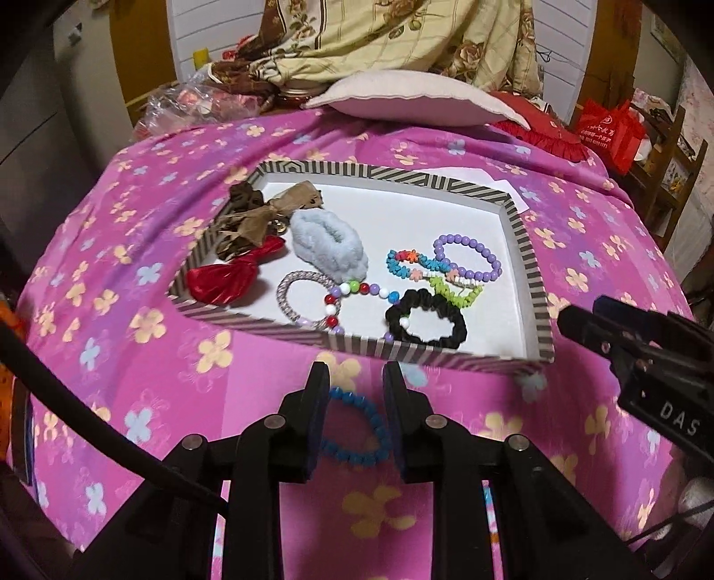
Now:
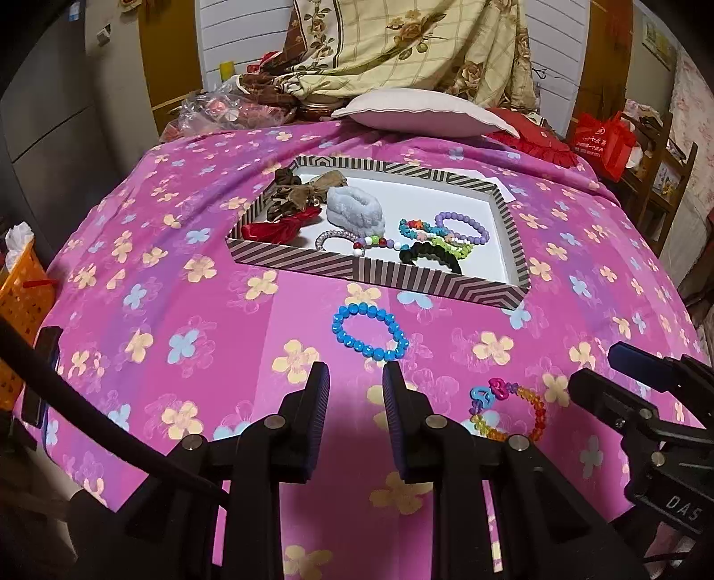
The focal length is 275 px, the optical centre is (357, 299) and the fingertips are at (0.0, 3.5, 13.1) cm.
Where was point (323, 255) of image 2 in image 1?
[283, 326]
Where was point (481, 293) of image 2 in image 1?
[490, 367]
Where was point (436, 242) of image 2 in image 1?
[435, 285]
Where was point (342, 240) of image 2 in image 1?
[312, 285]
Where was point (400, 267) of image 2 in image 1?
[384, 345]
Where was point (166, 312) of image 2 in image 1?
[119, 381]
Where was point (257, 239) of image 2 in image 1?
[202, 296]
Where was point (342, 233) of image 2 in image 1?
[312, 275]
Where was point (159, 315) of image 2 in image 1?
[112, 385]
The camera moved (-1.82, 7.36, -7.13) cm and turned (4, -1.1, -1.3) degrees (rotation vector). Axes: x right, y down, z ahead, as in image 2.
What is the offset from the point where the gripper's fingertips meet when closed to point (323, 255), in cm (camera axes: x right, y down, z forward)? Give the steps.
In image 1: (283, 326)
Lens distortion: small
Corrected for the turn = (283, 326) rotated by (-4, 1.1, 1.3) degrees = (287, 344)
Parallax in y = 344 - 255 = 89 px
Pixels from centre = 344 - 299 = 45 px
Depth = (focal length × move down - pixels from centre × move ahead) / parallax = (275 × 7.36 - 45 × (-7.13)) / 89 = (2024 - (-320.85)) / 89 = 2344.85 / 89 = 26.3 cm
Right of the camera = (x - centre x) × depth / focal length = (323 - 357) × 26.3 / 275 = -3.3 cm
Down from the camera = (y - centre y) × depth / focal length = (255 - 299) × 26.3 / 275 = -4.2 cm
Offset = (right, down, depth) - fingertips = (-3.3, -4.2, 26.3) - (0.0, 3.5, 13.1) = (-3.3, -7.7, 13.2) cm
Would the fingertips close on that exact spot? no
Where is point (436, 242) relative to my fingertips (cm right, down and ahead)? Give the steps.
In image 1: (435, 285)
Lens distortion: small
Corrected for the turn = (435, 285) rotated by (-4, 1.1, 1.3) degrees = (441, 306)
Parallax in y = 306 - 242 = 64 px
Pixels from centre = 306 - 299 = 7 px
Depth = (focal length × move down - pixels from centre × move ahead) / parallax = (275 × 7.36 - 7 × (-7.13)) / 64 = (2024 - (-49.91)) / 64 = 2073.91 / 64 = 32.4 cm
Right of the camera ≈ 9.7 cm
Down from the camera ≈ -7.1 cm
Offset = (right, down, depth) - fingertips = (9.7, -7.1, 32.4) - (0.0, 3.5, 13.1) = (9.7, -10.6, 19.3) cm
Would the fingertips close on that exact spot? no
